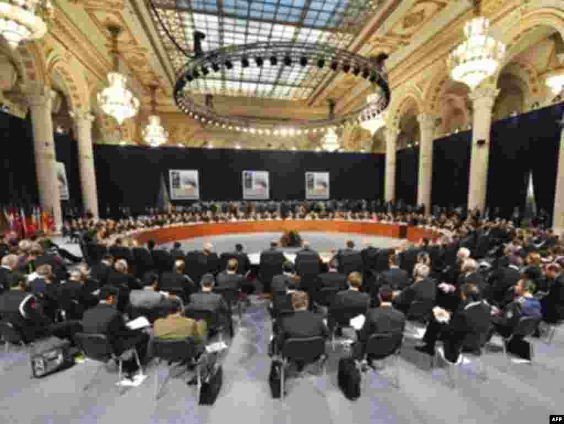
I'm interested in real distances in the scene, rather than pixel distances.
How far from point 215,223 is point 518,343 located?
453 inches

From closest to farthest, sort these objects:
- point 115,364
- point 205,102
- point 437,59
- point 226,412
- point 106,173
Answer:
point 226,412 → point 115,364 → point 437,59 → point 106,173 → point 205,102

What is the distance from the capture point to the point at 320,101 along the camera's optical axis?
19000mm

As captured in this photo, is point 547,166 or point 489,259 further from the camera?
point 547,166

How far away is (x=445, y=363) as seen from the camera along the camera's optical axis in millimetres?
3498

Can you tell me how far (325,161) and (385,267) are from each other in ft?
43.2

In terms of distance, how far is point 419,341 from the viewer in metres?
4.04

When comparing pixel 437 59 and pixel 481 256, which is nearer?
pixel 481 256

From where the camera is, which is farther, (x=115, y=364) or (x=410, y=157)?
(x=410, y=157)

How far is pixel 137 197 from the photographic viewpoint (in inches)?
640

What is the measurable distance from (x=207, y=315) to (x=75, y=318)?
2.02m

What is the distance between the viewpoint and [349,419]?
2623 millimetres

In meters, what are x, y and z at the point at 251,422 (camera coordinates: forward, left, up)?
(2.61, 0.29, -1.97)

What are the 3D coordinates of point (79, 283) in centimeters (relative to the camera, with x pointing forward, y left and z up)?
(405, 295, -104)

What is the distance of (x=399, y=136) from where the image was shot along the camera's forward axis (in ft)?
71.5

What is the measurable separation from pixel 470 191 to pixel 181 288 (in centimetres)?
1093

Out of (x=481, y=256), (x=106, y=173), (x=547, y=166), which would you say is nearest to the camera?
(x=481, y=256)

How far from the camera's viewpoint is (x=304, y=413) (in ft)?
8.88

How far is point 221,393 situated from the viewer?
296 cm

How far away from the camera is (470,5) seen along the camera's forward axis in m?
8.89

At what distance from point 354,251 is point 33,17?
7537 millimetres

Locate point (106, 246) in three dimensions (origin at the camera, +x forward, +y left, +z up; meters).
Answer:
(6.86, 4.32, -0.85)

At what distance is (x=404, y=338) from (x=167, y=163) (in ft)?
51.5
